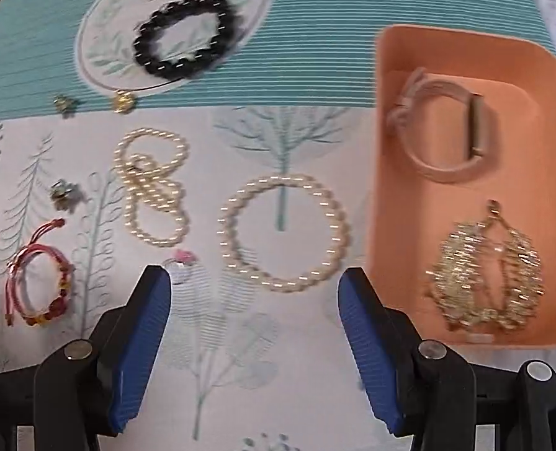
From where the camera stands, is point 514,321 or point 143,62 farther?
point 143,62

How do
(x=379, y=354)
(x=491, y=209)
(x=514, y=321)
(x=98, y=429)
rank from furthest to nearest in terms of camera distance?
(x=491, y=209)
(x=514, y=321)
(x=379, y=354)
(x=98, y=429)

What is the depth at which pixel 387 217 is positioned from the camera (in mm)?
212

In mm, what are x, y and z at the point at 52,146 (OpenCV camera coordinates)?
(-191, -63, 277)

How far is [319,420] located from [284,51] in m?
0.246

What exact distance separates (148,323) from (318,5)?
0.270 metres

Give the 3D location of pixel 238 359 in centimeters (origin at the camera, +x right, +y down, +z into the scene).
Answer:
(-2.2, 7.8, 21.0)

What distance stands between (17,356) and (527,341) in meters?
0.350

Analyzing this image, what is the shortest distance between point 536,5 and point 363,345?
32.5cm

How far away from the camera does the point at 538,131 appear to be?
0.205 meters

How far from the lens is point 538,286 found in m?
0.182

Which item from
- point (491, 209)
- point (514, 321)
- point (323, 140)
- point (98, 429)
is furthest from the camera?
point (323, 140)

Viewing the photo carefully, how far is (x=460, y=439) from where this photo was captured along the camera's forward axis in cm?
5.5

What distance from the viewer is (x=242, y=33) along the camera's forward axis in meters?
0.268

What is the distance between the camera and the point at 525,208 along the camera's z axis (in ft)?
0.645

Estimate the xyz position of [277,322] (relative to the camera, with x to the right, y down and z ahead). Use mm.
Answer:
(0, 55, 212)

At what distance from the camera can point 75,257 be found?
24.6cm

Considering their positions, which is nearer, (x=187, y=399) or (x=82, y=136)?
(x=187, y=399)

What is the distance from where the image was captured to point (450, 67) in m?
0.216

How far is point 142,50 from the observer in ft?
0.882

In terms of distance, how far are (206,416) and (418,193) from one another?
0.181 meters

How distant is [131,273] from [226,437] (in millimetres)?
121

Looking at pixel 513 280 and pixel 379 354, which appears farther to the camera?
pixel 513 280
